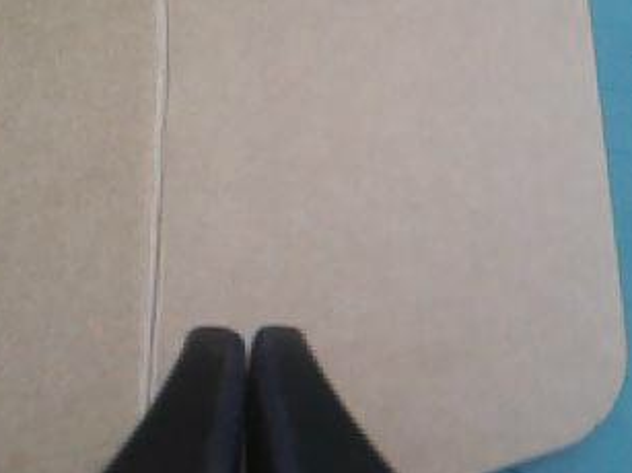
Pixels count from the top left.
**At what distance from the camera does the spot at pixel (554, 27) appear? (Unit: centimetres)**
22.6

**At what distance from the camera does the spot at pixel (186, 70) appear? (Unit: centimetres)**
22.9

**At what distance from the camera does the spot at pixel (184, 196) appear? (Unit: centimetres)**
22.3

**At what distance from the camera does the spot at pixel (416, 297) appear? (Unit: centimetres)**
21.5

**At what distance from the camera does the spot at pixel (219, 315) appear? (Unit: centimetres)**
21.7

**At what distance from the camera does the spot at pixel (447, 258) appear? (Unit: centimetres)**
21.7

